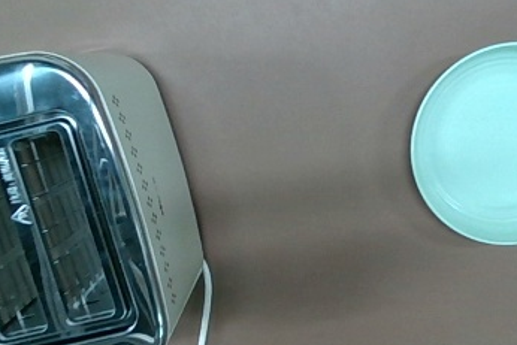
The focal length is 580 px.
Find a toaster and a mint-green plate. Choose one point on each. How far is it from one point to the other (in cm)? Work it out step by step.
Toaster: pixel (44, 171), depth ≈ 42.2 cm
Mint-green plate: pixel (514, 126), depth ≈ 57.2 cm
Difference in the image plane ≈ 40.1 cm
Depth difference = 57.2 - 42.2 = 15.0 cm
Distance = √(difference in the image plane² + depth difference²) = √(40.1² + 15.0²) = 42.8 cm
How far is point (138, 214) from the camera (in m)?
0.41
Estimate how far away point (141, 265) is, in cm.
41.3
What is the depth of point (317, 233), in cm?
59.8
